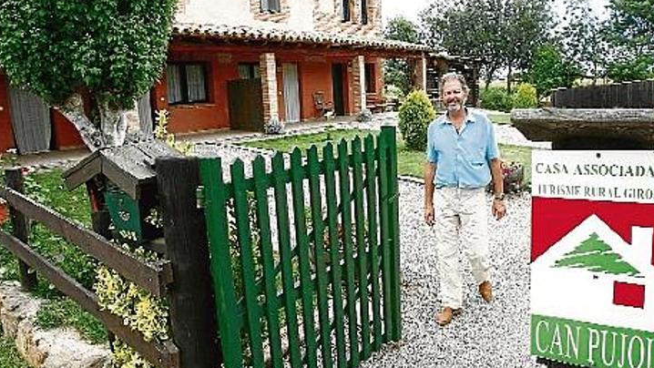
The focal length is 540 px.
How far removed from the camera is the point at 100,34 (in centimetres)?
841

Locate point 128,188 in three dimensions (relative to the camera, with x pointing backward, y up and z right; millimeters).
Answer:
(-2332, -16, -834)

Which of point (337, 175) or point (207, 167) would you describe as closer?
point (207, 167)

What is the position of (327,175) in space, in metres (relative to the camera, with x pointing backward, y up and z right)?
(-3.00, 0.05, 0.00)

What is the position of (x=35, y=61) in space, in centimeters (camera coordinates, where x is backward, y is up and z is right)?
(-844, 187, -444)

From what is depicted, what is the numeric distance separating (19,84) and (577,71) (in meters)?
34.1

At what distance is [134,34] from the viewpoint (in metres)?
8.54

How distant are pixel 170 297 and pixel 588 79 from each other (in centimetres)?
3989

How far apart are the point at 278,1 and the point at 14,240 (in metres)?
16.8

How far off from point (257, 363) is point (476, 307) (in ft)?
7.00

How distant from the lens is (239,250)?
2567 mm

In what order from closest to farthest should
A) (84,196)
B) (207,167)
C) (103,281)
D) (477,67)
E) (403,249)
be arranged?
(207,167)
(103,281)
(403,249)
(84,196)
(477,67)

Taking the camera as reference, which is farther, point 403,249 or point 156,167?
point 403,249

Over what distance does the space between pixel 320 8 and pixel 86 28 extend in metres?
13.5

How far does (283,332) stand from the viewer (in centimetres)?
350

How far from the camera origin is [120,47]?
27.8 feet

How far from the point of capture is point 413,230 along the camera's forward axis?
21.1 ft

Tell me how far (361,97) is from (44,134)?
415 inches

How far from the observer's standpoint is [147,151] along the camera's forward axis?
8.51 ft

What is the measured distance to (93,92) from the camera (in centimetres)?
913

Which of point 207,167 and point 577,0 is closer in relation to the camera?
point 207,167

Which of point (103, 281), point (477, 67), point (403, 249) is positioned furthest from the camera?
point (477, 67)

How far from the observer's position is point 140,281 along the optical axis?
238 cm
